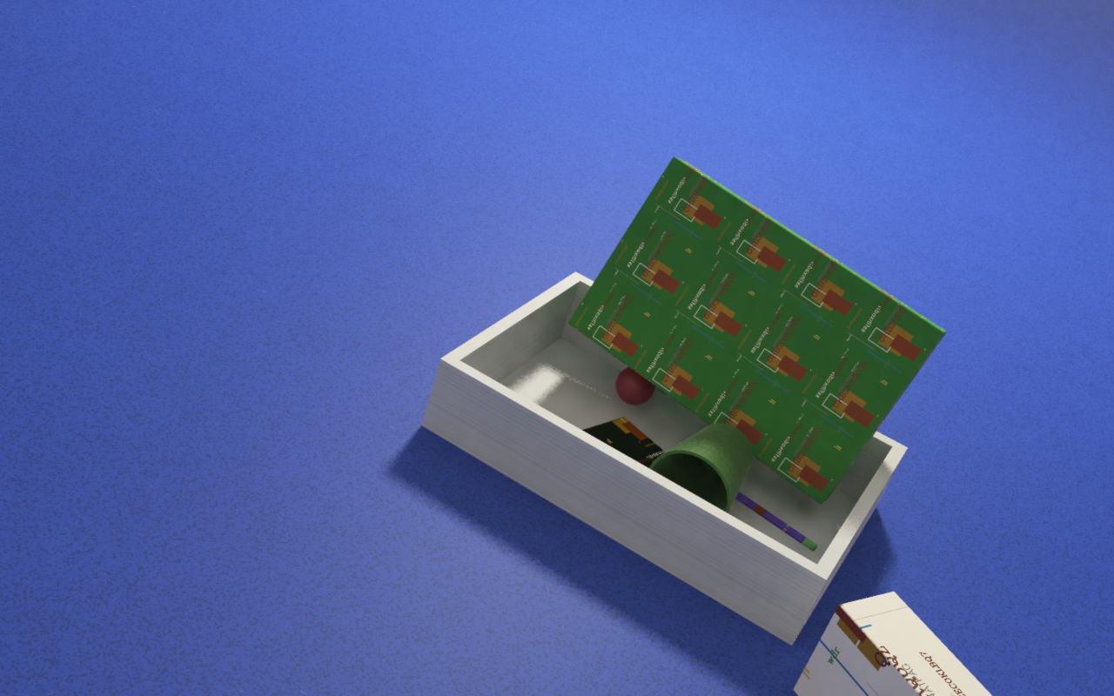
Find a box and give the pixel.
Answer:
[754, 328]

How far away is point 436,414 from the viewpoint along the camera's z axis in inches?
45.80

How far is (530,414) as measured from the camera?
1.11 metres

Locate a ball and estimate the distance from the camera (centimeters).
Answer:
[634, 387], 127.6 centimeters

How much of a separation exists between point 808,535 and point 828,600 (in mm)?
83

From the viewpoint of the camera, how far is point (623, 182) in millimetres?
1779

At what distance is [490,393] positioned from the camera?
112.5cm

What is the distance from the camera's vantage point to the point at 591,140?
6.147ft

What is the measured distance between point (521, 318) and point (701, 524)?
0.29 meters

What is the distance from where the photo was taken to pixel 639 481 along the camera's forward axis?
1.08m

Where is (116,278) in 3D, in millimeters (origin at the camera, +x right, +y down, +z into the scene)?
(-423, -66, 1235)

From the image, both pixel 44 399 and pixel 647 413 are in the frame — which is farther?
pixel 647 413

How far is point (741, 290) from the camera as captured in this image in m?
1.21

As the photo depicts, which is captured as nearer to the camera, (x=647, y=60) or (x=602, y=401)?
(x=602, y=401)

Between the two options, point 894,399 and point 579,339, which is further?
point 579,339

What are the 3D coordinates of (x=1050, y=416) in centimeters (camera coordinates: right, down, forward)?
(59.5, 8.2, 155.0)

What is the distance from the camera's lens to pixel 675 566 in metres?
1.09

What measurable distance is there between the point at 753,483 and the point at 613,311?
214 millimetres

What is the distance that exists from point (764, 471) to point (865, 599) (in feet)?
0.96
